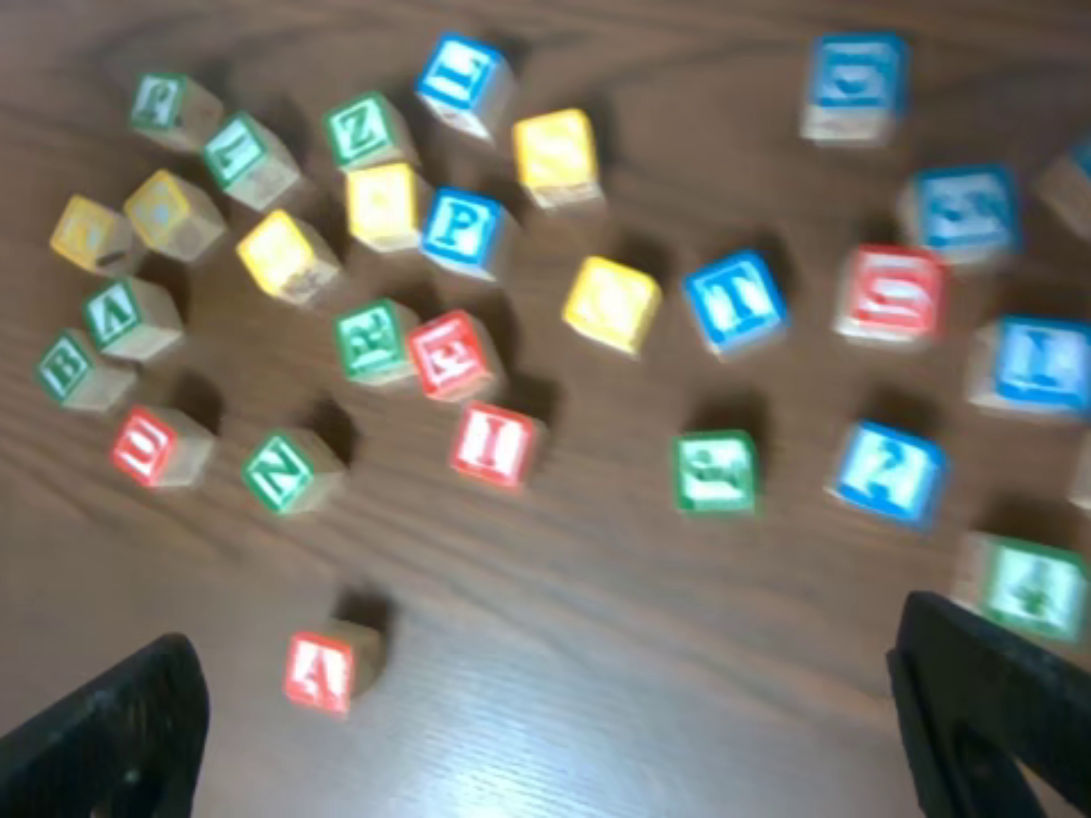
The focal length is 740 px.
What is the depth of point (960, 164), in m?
0.302
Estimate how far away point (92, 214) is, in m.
0.374
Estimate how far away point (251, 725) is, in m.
0.362
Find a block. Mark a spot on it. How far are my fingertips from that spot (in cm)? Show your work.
Where the fingertips would meet: pixel (522, 676), depth ≈ 9.5 cm
Block: pixel (858, 67), depth ≈ 28.6 cm
Ahead = object depth - fingertip depth = 28.6 - 9.5 = 19.1 cm
Right of the fingertips ≈ 13.0 cm
Down from the fingertips ≈ -16.7 cm
Straight-line distance = √(ahead² + right² + down²) = √(19.1² + 13.0² + (-16.7)²) = 28.5 cm
